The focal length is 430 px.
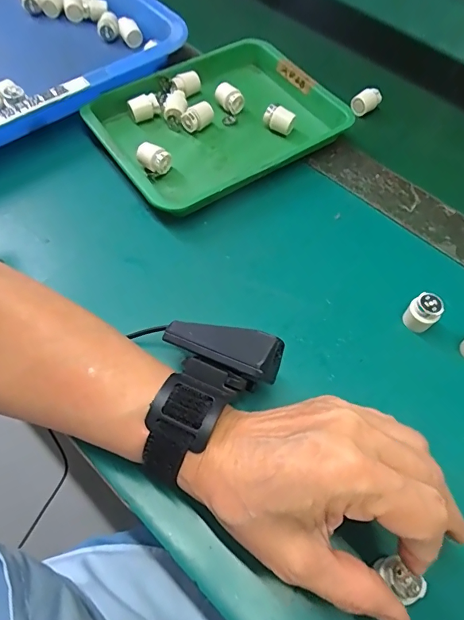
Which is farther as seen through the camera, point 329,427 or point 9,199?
point 9,199

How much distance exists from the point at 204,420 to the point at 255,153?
0.291 meters

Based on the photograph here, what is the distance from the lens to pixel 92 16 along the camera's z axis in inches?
18.94

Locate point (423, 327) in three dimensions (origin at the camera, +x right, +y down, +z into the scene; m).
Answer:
(0.141, 0.013, 0.313)

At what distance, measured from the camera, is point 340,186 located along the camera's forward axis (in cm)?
39.0

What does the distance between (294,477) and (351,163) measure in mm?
317

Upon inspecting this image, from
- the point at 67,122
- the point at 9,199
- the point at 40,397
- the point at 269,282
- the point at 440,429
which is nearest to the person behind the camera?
the point at 40,397

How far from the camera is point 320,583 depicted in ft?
0.612

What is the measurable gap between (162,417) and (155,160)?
240 millimetres

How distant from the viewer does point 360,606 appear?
0.616ft

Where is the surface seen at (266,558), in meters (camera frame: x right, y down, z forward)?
(0.015, 0.111, 0.190)

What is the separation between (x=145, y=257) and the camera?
1.115 ft

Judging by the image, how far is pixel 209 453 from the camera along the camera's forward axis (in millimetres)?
211

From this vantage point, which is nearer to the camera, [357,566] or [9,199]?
[357,566]

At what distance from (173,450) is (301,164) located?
29.8 cm

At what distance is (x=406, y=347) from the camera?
1.034 feet

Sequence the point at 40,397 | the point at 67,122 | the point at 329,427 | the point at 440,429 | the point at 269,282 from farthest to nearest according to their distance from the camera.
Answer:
the point at 67,122 > the point at 269,282 > the point at 440,429 > the point at 40,397 > the point at 329,427

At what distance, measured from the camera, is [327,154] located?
0.407 m

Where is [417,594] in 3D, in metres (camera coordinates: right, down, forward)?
(0.092, 0.141, 0.211)

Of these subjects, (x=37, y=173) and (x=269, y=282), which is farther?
(x=37, y=173)

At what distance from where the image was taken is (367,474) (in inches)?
6.92

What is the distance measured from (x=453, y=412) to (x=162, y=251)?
0.805ft

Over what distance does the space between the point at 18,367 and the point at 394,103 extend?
44.4cm
